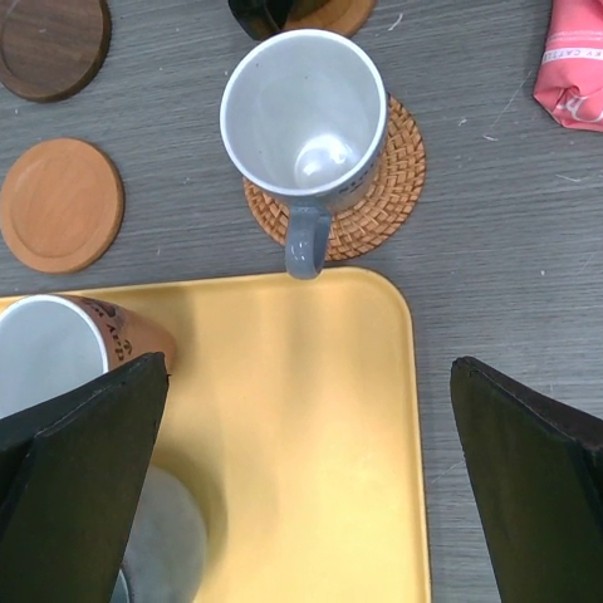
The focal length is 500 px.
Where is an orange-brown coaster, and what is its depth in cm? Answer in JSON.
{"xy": [62, 197], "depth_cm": 31.8}
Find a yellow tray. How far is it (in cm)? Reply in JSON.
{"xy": [290, 439], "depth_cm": 28.8}
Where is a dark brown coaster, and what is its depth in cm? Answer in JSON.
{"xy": [48, 44], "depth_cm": 32.5}
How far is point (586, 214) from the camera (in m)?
0.264
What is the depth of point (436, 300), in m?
0.277
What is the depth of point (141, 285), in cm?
29.7
